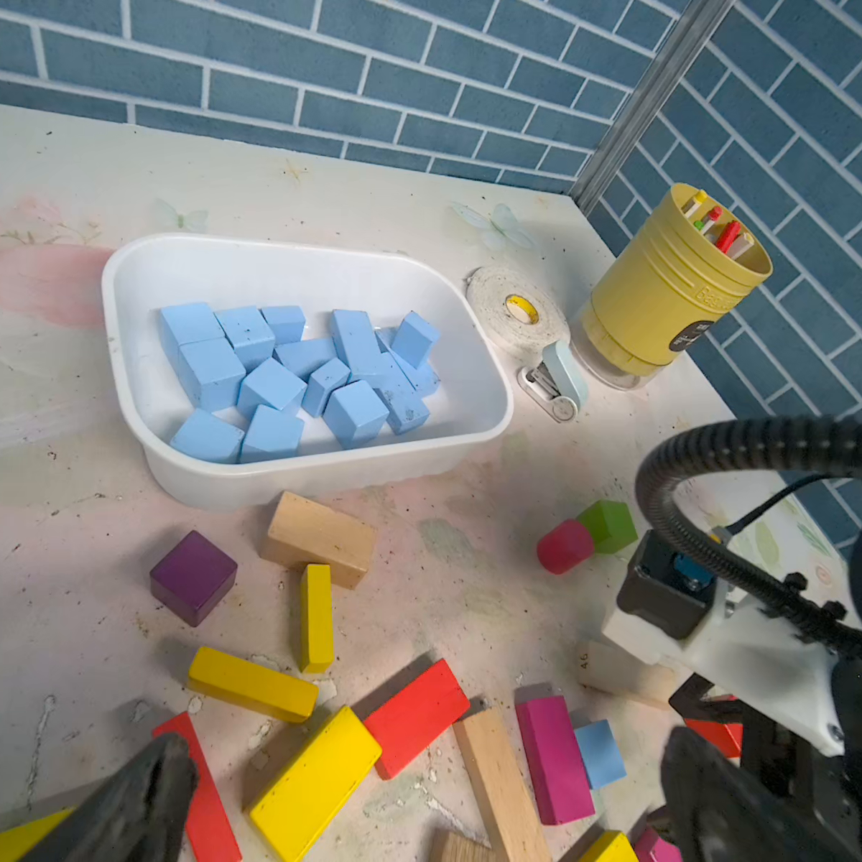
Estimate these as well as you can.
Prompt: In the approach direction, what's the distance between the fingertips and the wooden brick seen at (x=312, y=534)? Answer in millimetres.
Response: approximately 163 mm

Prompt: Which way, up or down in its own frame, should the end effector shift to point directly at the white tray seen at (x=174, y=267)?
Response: up

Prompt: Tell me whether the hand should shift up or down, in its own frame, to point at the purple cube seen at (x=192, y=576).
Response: down

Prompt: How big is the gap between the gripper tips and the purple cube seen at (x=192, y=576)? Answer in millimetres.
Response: approximately 181 mm

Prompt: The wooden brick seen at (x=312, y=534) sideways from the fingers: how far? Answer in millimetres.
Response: left 63 mm

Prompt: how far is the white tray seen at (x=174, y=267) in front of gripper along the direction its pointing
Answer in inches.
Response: approximately 10.1 in

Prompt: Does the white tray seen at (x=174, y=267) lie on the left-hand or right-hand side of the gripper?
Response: left

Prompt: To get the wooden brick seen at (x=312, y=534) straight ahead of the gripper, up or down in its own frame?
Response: down

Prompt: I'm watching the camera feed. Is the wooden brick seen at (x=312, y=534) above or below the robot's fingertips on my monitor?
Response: above

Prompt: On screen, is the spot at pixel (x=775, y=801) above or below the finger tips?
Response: below

